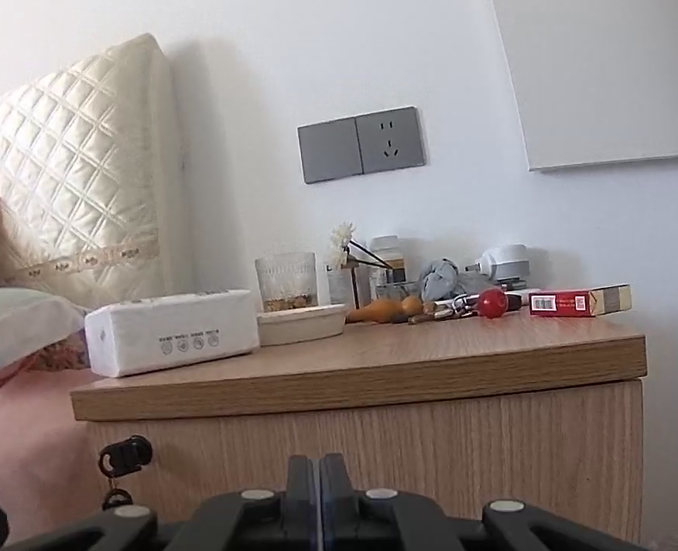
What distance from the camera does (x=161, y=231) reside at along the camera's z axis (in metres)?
0.78

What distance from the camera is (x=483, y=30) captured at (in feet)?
2.52

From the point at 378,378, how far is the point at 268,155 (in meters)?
0.58

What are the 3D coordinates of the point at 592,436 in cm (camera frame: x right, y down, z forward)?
(15.4, 9.3, 31.4)

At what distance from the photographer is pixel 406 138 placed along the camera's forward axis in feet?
2.63

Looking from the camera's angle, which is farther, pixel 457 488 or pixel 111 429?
pixel 111 429

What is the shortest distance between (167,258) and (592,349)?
0.62 metres

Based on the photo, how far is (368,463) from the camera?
1.147ft

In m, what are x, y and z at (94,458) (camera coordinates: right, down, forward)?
(-0.192, 0.142, 0.408)

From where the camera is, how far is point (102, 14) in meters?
0.92

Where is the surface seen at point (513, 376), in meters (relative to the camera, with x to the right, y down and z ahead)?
(0.101, 0.056, 0.318)

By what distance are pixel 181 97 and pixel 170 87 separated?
0.03 m

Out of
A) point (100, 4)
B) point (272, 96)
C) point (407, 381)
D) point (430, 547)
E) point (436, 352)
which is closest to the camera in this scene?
point (430, 547)

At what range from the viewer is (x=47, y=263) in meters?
0.77

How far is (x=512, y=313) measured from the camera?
0.56 meters

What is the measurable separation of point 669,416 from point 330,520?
2.610 ft

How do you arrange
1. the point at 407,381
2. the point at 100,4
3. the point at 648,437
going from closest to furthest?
the point at 407,381, the point at 648,437, the point at 100,4

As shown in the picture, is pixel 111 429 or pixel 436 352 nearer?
pixel 436 352

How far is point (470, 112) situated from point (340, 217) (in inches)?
9.45

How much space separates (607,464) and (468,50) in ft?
2.10

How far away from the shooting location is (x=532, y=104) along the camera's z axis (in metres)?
0.74

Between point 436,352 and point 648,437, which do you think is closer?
point 436,352

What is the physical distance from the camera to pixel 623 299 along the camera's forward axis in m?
0.44
